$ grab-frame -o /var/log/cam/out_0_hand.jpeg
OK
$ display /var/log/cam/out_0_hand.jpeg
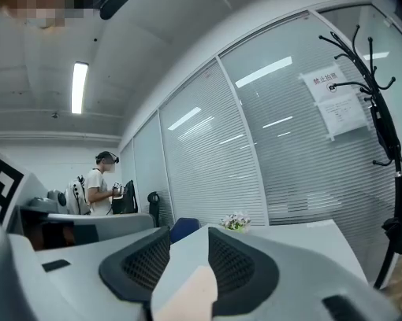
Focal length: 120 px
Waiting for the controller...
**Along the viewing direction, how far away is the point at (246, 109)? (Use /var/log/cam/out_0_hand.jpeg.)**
0.89 m

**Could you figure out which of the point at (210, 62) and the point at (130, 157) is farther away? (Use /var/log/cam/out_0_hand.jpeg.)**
the point at (130, 157)

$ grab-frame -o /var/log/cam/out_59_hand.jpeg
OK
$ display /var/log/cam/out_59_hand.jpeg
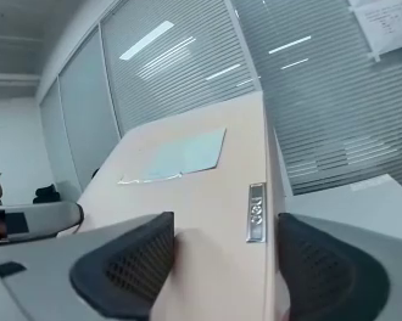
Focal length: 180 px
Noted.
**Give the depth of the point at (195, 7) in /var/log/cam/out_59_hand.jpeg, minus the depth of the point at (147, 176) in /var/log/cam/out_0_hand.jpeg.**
-1.04 m

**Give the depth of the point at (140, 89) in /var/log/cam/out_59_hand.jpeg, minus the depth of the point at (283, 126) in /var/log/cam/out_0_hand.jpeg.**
0.41 m

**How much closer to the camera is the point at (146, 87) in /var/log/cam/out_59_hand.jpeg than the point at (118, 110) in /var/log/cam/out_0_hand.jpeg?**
1.69 m

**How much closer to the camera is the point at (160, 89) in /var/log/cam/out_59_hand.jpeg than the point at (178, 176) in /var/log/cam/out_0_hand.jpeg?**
0.30 m

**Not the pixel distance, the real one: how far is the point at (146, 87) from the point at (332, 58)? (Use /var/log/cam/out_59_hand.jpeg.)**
1.05 m

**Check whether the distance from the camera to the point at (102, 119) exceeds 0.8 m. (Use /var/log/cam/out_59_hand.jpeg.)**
yes

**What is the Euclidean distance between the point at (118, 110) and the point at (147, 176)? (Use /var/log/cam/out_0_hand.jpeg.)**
2.47 m

